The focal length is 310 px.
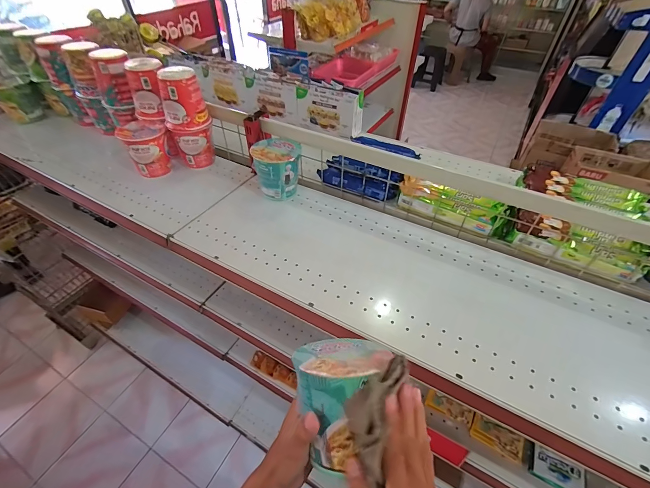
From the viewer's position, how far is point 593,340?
470 millimetres

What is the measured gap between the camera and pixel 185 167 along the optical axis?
79.5 centimetres

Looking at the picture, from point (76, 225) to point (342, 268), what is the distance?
0.987 meters

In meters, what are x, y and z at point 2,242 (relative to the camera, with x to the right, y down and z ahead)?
(-1.124, -0.004, 1.077)

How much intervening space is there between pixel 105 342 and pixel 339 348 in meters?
1.693

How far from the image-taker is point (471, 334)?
0.472 metres

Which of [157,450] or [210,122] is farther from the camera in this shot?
[157,450]

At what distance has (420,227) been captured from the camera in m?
0.664

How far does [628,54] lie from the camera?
5.469ft

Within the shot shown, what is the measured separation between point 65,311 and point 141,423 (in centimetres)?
78.9

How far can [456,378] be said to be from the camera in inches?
16.85

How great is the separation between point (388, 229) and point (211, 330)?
2.470 feet

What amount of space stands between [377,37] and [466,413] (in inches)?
88.55

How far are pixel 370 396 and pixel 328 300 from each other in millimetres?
242

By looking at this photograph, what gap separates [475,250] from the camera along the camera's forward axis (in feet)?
1.994

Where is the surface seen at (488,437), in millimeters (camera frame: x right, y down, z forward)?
(302, 357, 570)

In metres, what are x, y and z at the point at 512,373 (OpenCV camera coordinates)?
(0.262, 0.181, 0.432)

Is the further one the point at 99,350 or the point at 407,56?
the point at 407,56

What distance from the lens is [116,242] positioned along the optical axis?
1009 millimetres

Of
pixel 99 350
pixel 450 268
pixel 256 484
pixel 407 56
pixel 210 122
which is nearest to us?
pixel 256 484

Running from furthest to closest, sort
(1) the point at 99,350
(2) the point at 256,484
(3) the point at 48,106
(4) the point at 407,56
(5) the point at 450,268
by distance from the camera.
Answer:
(4) the point at 407,56 → (1) the point at 99,350 → (3) the point at 48,106 → (5) the point at 450,268 → (2) the point at 256,484

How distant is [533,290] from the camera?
1.755 ft
